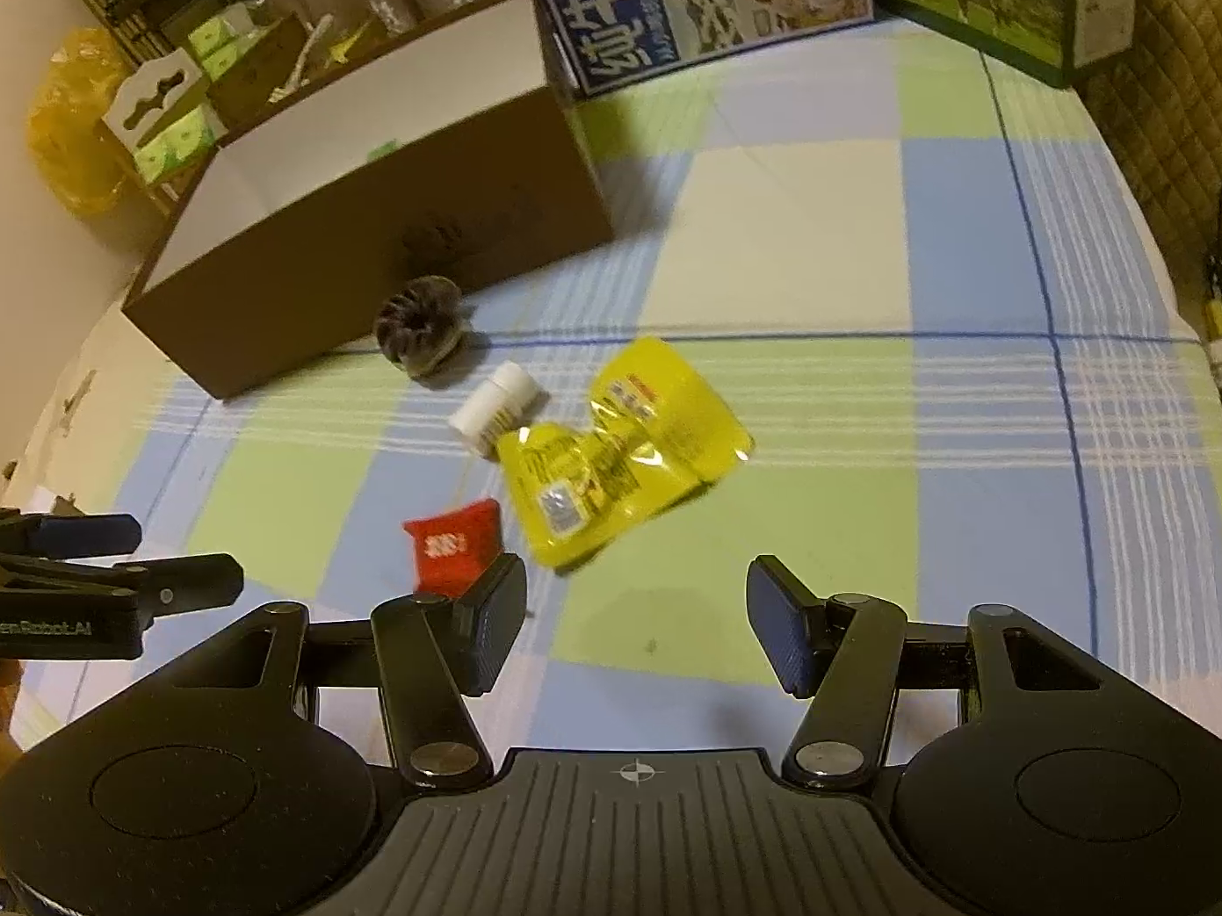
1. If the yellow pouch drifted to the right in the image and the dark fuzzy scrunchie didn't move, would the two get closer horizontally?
no
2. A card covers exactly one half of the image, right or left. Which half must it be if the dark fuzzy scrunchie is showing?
right
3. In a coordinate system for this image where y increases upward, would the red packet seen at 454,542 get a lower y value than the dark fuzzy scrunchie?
yes
